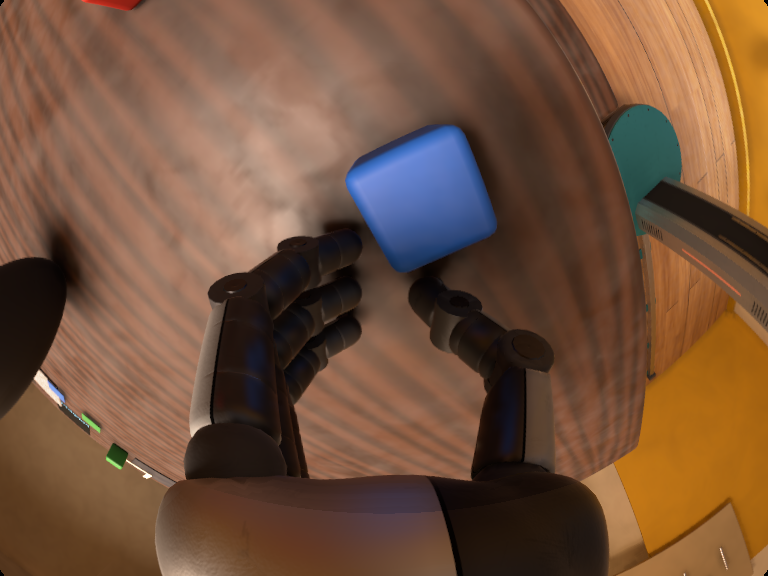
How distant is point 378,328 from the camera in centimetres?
16.0

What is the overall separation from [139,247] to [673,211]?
3.462 feet

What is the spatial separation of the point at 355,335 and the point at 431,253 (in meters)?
0.066

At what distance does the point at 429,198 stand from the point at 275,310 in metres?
0.057

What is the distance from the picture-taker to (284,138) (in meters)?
0.105

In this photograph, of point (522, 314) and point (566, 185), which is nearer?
point (566, 185)

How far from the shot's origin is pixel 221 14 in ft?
0.227

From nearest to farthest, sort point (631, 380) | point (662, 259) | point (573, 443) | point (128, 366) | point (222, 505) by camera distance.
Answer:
1. point (222, 505)
2. point (128, 366)
3. point (631, 380)
4. point (573, 443)
5. point (662, 259)

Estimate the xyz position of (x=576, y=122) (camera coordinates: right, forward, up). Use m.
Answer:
(0.091, 0.099, 0.078)

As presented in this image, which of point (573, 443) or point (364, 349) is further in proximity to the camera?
point (573, 443)

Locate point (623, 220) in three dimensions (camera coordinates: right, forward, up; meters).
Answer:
(0.140, 0.124, 0.040)

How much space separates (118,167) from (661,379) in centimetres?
304.9

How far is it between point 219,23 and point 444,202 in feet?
0.418

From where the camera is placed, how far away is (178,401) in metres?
0.208

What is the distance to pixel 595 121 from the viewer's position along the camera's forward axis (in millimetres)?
98

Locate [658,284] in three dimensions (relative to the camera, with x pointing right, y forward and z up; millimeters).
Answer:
(1538, 1087, 20)

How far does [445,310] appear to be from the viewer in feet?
0.353

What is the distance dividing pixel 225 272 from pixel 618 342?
285mm

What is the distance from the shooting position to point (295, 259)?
0.094 m

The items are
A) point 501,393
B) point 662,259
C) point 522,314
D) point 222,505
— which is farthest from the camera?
point 662,259

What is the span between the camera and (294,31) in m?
0.080

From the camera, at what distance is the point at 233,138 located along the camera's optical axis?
10.3 centimetres

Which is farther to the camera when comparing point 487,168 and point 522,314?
point 522,314
